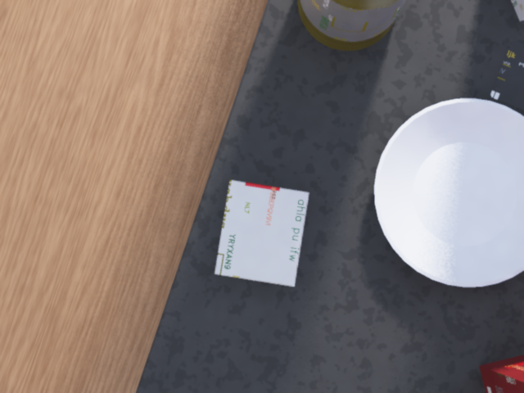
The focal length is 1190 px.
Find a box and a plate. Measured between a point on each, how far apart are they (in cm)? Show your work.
Box: at (262, 233), depth ≈ 99.1 cm
Plate: at (456, 192), depth ≈ 102.0 cm
Difference across the image ≈ 17.0 cm
Depth difference = 102.0 - 99.1 = 2.9 cm
Straight-line distance = sqrt(difference across the image^2 + depth difference^2) = sqrt(17.0^2 + 2.9^2) = 17.2 cm
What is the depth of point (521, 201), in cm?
101.7
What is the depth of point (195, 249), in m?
1.020
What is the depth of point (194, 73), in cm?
186.2
